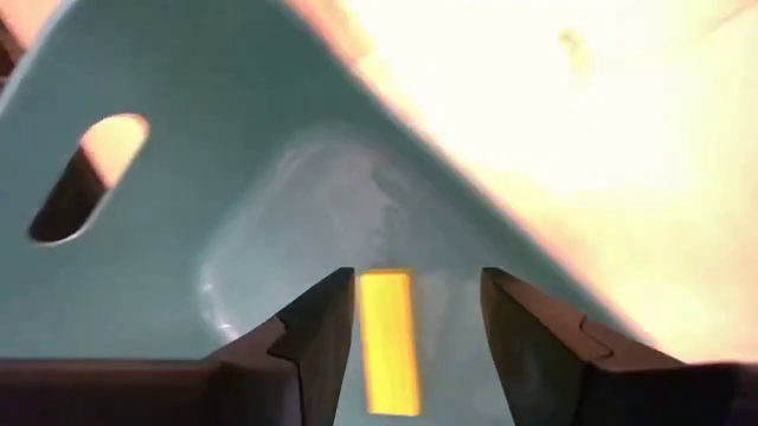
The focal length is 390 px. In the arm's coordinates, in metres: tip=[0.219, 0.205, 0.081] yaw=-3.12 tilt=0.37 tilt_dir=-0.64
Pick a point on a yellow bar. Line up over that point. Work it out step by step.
Yellow bar: pixel (391, 374)
Where the gripper would land: (453, 228)
Error right in the picture ≈ -0.025 m
Error up in the picture ≈ -0.070 m
Picture right, in the arm's axes = (cos(yaw), sin(yaw)) = (cos(-3.12), sin(-3.12)) = (-1.000, -0.022)
Picture up, in the arm's axes = (-sin(yaw), cos(yaw)) = (0.022, -1.000)
Move = error right × picture right + error up × picture up = -0.025 × (-1.000, -0.022) + (-0.070) × (0.022, -1.000) = (0.023, 0.071) m
Goal = tip + move = (0.219, 0.205) + (0.023, 0.071) = (0.242, 0.276) m
Distance to move = √(0.023² + 0.071²) = 0.075 m
Lined up before moving (within 0.02 m)? 0.075 ≥ 0.02, so no
